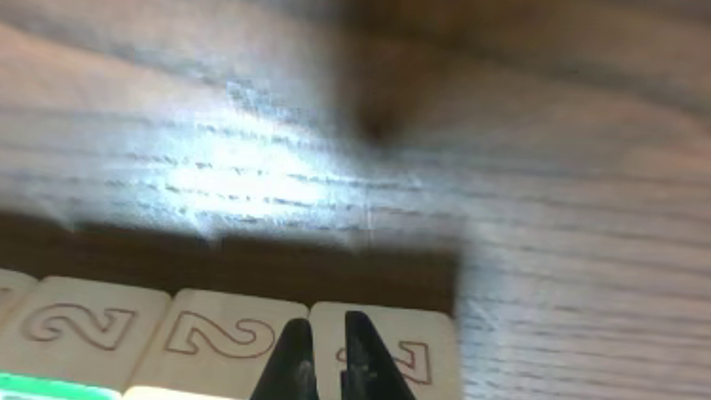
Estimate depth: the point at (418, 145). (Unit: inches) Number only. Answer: 5
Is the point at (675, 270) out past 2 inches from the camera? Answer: Yes
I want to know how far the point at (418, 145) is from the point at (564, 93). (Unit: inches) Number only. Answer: 1
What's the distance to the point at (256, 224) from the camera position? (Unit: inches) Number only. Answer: 5
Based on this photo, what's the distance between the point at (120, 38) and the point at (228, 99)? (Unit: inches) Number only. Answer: 1
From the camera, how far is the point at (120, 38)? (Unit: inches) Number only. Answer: 4
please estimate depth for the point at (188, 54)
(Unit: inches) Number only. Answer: 4
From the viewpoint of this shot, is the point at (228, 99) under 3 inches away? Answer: No
